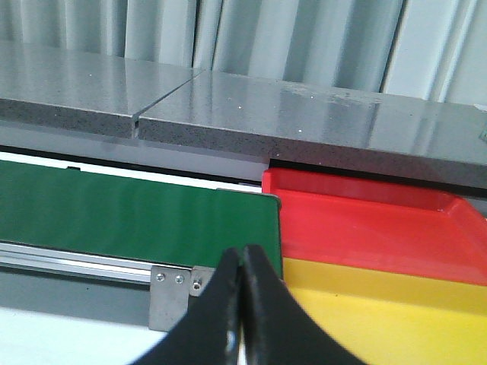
Q: whats the distance gripper tips -> the yellow tray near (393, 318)
Use cm. Digits only.
A: 32.0
